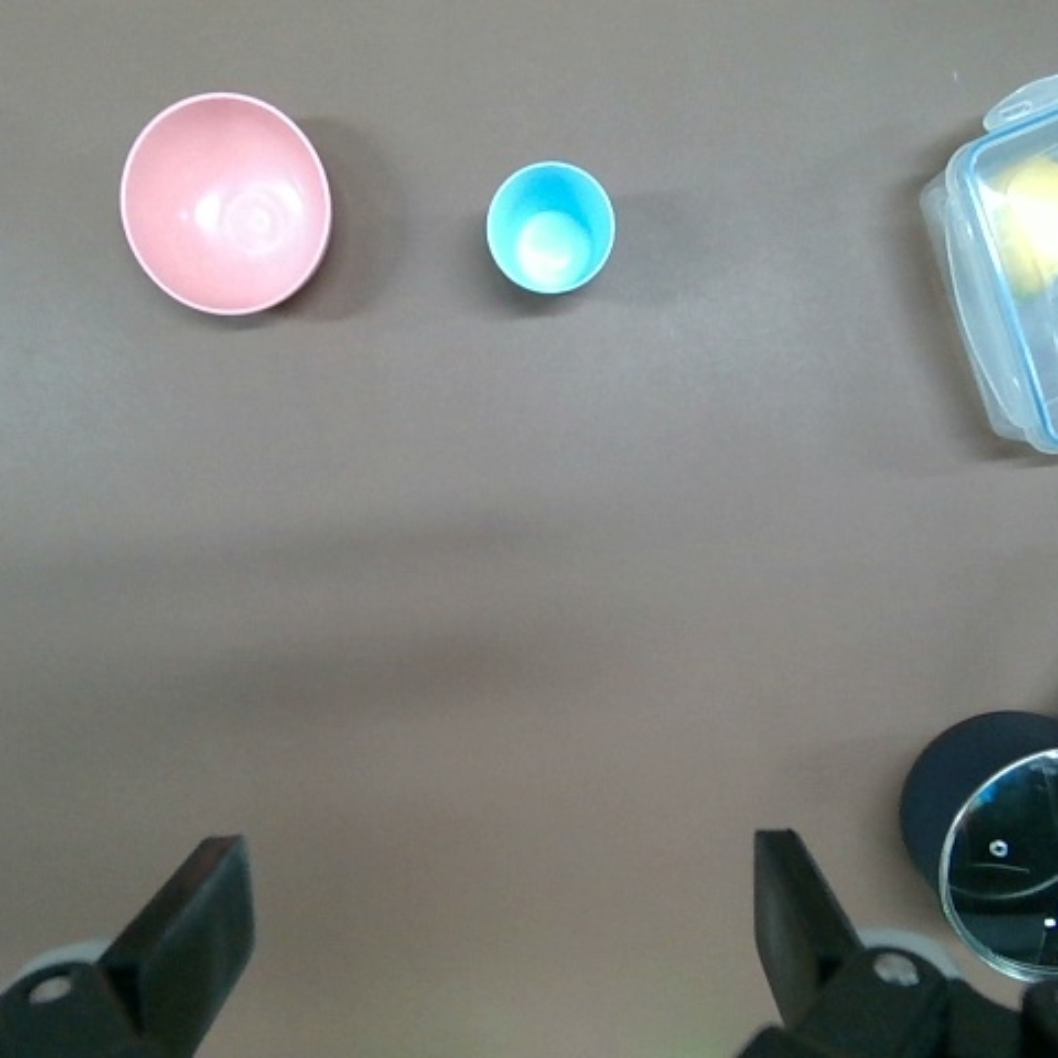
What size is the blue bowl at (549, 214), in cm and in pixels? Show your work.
Physical size: about 8.8 cm
Opposite edges: (551, 162), (551, 294)
Size in pixels = 294 - 162 = 132 px
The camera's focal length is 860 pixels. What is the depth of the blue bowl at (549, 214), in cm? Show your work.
Depth = focal length * physical size / size in pixels = 860 * 8.8 / 132 = 57.3 cm
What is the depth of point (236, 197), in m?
0.578
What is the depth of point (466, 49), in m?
0.571
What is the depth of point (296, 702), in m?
0.645
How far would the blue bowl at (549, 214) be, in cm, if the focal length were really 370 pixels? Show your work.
Depth = focal length * physical size / size in pixels = 370 * 8.8 / 132 = 24.7 cm
